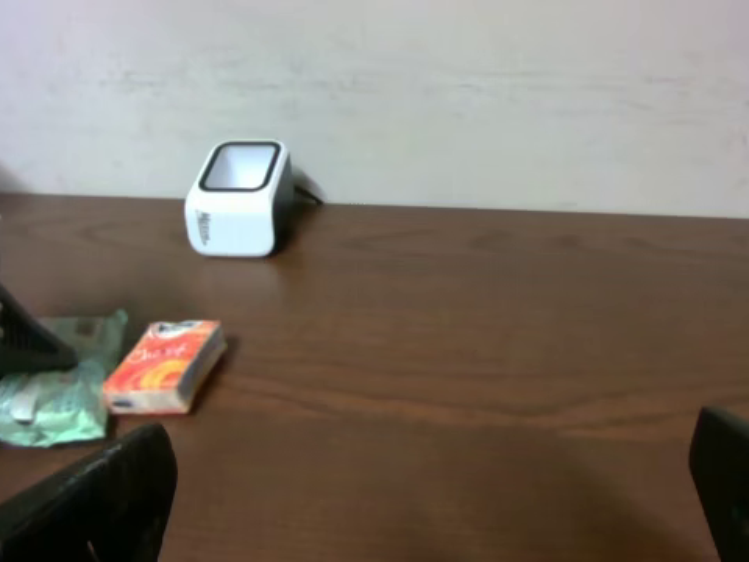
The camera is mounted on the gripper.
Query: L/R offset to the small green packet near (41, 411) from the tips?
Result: left 0.231 m
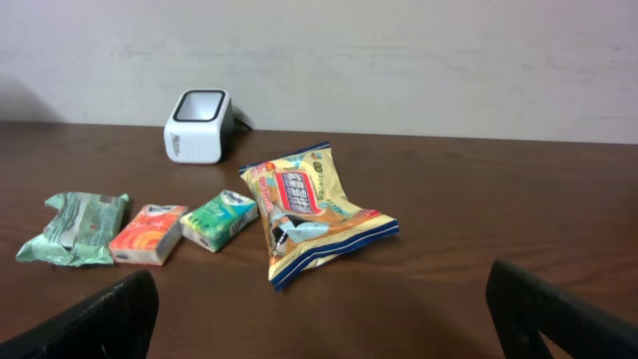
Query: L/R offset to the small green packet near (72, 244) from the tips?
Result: left 0.235 m
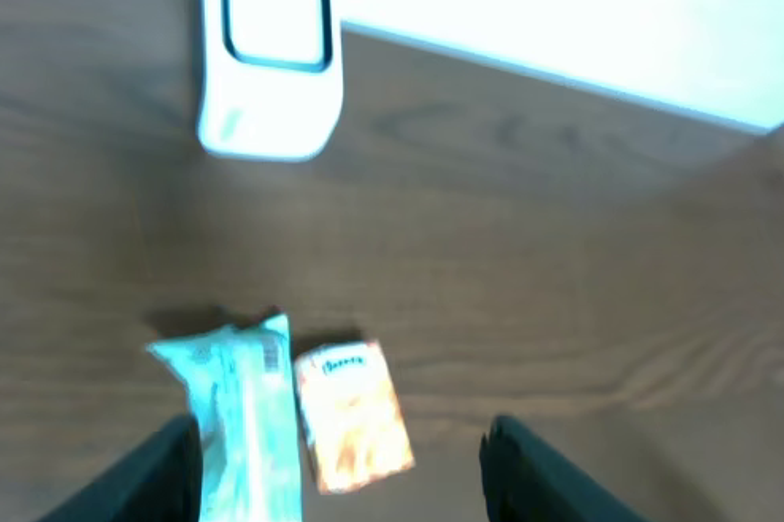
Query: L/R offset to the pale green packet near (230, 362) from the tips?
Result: left 0.058 m
